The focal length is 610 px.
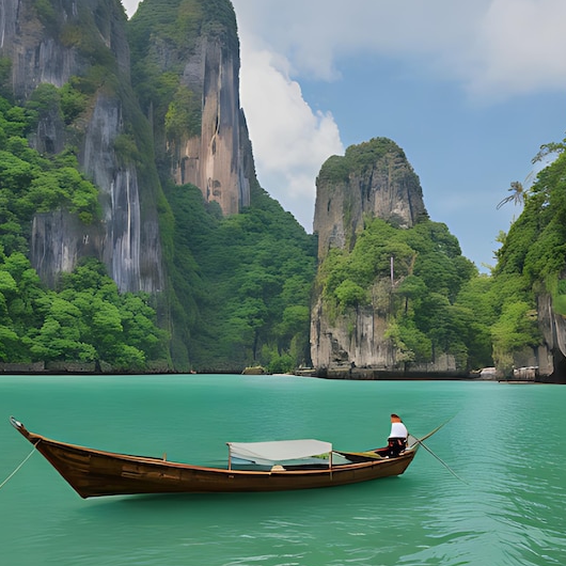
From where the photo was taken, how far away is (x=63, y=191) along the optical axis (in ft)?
220

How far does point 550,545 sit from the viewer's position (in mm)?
8074

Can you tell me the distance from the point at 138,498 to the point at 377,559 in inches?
182

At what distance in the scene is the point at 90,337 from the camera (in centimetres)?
6517

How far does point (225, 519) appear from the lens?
9.13m

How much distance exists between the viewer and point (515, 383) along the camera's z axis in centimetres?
5116

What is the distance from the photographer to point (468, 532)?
8621 mm

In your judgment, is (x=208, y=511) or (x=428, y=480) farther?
(x=428, y=480)

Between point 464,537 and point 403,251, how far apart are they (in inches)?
2529

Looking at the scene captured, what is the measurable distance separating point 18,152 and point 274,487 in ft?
220

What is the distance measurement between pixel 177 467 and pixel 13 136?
68349 mm

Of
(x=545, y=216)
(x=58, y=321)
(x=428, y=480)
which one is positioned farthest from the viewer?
(x=58, y=321)

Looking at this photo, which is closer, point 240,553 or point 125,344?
point 240,553

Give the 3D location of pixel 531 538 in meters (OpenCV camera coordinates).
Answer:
(3.42, 3.53, 8.33)

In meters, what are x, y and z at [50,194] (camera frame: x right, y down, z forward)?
(-24.98, -9.46, 65.52)

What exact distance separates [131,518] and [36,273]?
5942cm

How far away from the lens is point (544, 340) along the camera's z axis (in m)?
50.0

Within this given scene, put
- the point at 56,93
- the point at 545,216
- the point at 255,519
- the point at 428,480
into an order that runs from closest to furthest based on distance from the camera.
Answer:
the point at 255,519 → the point at 428,480 → the point at 545,216 → the point at 56,93

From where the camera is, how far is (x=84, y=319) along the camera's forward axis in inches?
2555

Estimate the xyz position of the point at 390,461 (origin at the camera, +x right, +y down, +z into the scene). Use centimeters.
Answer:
(209, 348, 1176)

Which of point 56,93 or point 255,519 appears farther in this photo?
point 56,93

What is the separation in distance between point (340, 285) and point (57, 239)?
108ft

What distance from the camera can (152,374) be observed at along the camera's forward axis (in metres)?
73.0
